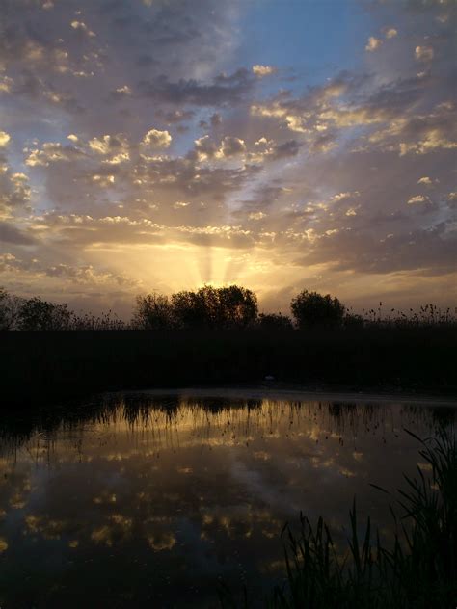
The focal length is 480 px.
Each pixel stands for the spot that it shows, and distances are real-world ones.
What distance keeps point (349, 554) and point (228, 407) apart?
7.72 metres

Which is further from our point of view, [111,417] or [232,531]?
[111,417]

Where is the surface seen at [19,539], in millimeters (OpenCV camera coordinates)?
(-2219, 2496, 5141)

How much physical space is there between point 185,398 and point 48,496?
7.36 meters

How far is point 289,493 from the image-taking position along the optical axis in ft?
20.8

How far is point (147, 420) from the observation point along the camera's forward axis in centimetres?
1083

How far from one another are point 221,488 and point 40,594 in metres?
2.86

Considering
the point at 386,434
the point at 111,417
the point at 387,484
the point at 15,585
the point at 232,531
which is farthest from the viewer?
the point at 111,417

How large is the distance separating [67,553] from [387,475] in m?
4.43

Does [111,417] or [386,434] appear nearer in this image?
[386,434]

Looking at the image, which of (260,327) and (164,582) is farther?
(260,327)

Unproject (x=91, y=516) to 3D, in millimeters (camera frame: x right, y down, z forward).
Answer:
(-1618, 2504, 5695)

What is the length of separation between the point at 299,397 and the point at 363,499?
7736 millimetres

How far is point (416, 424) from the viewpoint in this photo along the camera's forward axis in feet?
33.3

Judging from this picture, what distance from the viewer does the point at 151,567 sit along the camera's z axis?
182 inches

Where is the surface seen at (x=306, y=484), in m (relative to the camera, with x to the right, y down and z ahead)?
(1.08, 2.49, 6.71)

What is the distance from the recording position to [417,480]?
21.9 feet

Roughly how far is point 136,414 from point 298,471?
209 inches

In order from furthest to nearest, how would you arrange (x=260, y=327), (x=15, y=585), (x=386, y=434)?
1. (x=260, y=327)
2. (x=386, y=434)
3. (x=15, y=585)

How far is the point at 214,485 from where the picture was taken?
22.1 feet

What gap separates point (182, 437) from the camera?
9.29 meters

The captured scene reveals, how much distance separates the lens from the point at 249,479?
692 cm

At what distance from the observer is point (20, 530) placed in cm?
535
